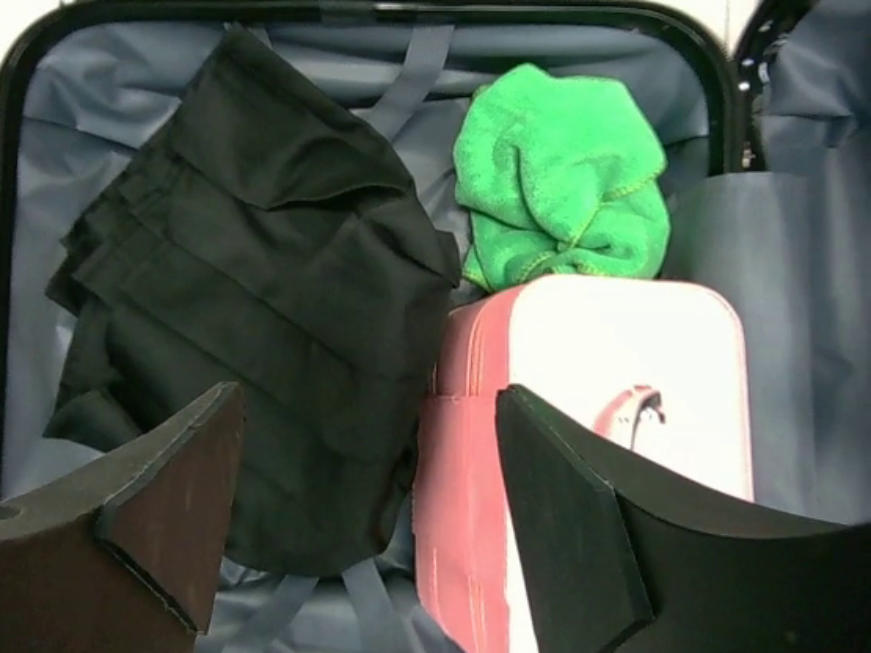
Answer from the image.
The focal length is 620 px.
### How far should the hand move laterally to line up with the luggage @ (72, 96)?
The left/right gap between the gripper fingers and the luggage @ (72, 96) measures 7.4 inches to the left.

### Distance the end effector must still advance to draw level with the luggage @ (72, 96)?
For the fingertips to be even with the luggage @ (72, 96), the arm must advance 10.7 inches.

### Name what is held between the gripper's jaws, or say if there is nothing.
Nothing is held

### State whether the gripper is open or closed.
Open

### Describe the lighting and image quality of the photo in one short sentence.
The photo is brightly lit but slightly soft, with the white surface of the pink case overexposed.

